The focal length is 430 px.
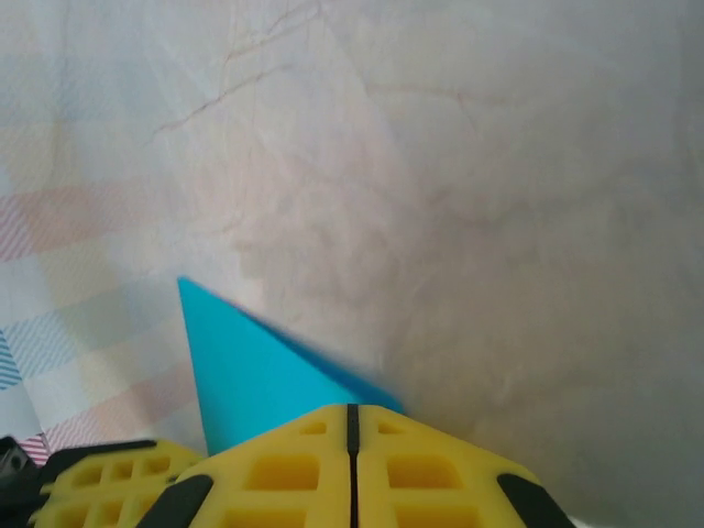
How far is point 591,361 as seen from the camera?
0.063m

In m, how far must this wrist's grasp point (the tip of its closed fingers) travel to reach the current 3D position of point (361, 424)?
0.015

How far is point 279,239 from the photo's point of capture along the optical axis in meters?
0.103

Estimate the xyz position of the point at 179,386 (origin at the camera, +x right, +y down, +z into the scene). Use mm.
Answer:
(-70, 51, 181)

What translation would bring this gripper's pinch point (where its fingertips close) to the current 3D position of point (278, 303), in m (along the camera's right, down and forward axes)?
(-0.019, -0.025, 0.019)

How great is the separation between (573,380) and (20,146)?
27.7cm

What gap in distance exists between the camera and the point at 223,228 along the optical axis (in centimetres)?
11.8

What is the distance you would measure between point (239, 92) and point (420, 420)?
8.2 centimetres

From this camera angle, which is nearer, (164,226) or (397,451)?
(397,451)

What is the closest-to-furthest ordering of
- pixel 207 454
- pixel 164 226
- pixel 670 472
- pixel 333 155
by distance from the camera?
pixel 670 472 → pixel 333 155 → pixel 164 226 → pixel 207 454

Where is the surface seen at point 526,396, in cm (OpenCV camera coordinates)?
(3.0, 2.2, 7.2)

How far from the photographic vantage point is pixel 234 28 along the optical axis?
9.1 centimetres

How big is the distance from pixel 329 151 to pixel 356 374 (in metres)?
0.050

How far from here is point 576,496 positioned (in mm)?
72

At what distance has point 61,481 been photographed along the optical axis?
0.521ft

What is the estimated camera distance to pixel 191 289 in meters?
0.143

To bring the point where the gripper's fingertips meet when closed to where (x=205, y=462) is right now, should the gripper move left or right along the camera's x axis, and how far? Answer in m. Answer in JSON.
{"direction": "left", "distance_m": 0.024}

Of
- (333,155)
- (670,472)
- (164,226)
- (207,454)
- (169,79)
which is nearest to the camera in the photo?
(670,472)

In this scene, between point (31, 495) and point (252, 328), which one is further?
point (31, 495)

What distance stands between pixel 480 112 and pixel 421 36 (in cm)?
1.5

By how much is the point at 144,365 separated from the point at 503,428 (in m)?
0.178

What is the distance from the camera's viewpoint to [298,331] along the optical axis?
0.110 m

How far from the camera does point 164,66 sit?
0.113 m

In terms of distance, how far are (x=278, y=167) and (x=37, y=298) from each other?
1.058 ft

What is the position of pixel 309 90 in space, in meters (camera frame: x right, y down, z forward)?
(-0.007, -0.034, 0.083)

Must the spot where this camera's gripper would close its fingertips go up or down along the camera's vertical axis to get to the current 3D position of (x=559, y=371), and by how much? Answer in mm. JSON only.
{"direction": "up", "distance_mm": 19}
